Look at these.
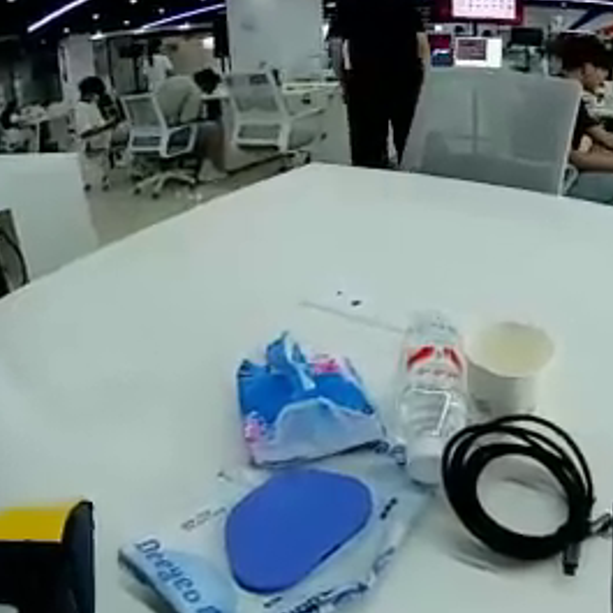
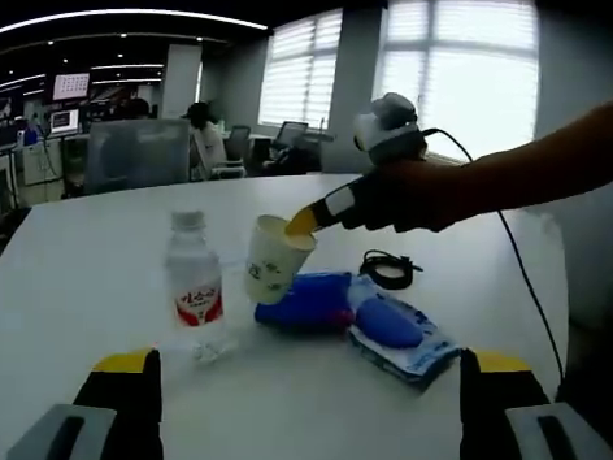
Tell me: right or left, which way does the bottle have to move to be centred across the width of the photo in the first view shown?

left

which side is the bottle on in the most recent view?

left

